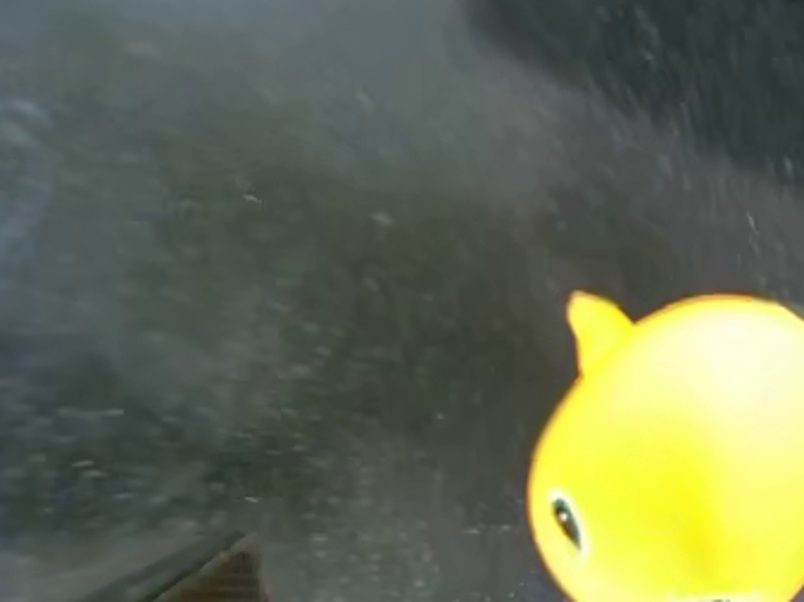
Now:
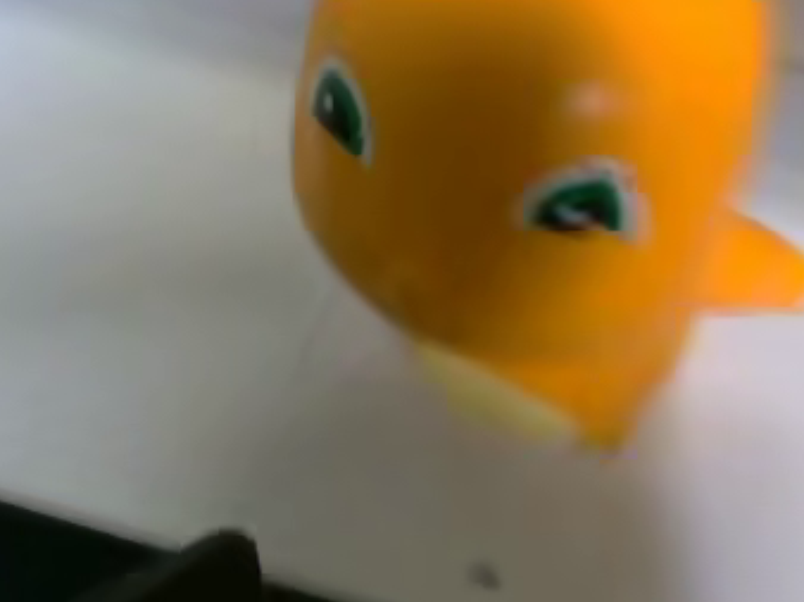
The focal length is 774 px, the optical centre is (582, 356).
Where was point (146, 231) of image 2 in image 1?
out of view
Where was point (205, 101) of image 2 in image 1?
out of view
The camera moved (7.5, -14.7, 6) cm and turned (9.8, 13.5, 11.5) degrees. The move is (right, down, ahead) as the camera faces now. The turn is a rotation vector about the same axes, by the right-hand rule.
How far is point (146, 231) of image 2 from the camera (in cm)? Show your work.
In image 1: out of view, so can't triangulate
Depth ≈ 21.1 cm
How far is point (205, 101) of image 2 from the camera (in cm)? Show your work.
In image 1: out of view, so can't triangulate
Depth ≈ 23.0 cm
